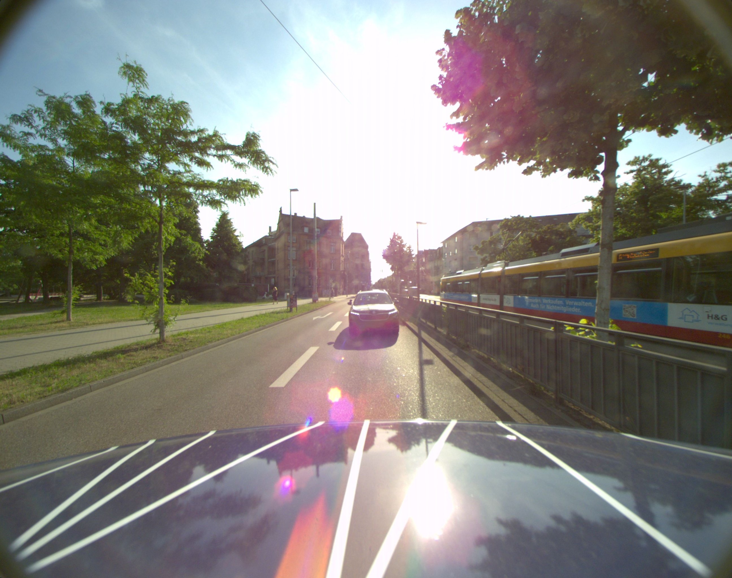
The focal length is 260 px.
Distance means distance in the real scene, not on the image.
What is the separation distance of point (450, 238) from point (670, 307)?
216 feet

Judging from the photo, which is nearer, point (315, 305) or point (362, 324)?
point (362, 324)

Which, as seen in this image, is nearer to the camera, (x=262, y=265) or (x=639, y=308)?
(x=639, y=308)

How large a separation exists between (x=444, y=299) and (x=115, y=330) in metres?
26.3

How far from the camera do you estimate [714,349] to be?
243 inches

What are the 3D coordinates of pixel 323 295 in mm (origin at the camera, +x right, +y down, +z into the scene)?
(-8220, 743, 48474)

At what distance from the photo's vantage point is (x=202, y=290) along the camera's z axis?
3034cm

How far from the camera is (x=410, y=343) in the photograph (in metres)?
7.82

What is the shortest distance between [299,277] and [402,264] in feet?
116

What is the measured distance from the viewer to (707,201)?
63.8ft

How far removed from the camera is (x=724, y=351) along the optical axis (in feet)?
19.6

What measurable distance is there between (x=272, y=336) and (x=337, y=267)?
4719 cm

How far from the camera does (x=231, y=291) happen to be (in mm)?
27547

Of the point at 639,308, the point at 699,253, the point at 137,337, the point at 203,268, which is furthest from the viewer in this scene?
the point at 203,268

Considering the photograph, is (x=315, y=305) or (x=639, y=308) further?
(x=315, y=305)

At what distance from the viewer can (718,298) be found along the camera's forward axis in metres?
6.18

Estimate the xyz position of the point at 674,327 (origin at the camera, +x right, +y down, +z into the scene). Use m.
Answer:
(8.33, 0.96, 6.97)

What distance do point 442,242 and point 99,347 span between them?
3078 inches

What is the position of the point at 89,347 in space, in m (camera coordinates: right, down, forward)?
(-7.87, 1.57, 7.29)

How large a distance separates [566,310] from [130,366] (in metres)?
14.5

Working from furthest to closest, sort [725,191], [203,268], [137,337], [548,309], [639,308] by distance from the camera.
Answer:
[203,268] > [725,191] > [548,309] > [137,337] > [639,308]

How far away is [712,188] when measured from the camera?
1882 cm

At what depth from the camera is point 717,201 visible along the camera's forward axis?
60.8 ft
